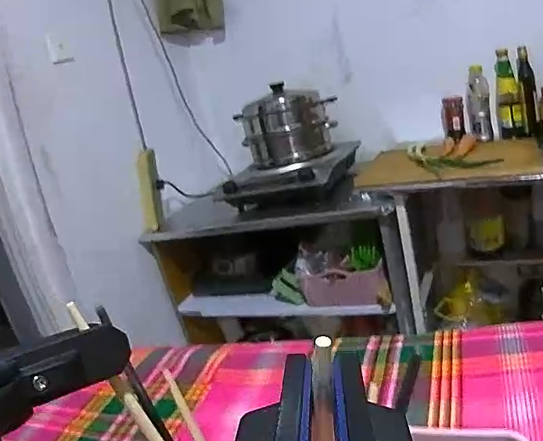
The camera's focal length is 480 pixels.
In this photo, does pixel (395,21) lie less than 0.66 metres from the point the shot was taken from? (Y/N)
N
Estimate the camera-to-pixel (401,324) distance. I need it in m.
approx. 1.15 metres
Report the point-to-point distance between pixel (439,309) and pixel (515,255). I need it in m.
approx. 0.27 metres
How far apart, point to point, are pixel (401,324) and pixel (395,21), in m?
approx. 0.88 metres
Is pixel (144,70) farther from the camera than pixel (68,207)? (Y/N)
Y
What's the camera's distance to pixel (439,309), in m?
approx. 1.29 metres
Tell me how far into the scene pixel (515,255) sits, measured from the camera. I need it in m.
approx. 1.26 metres
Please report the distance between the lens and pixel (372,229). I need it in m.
approx. 1.17 metres
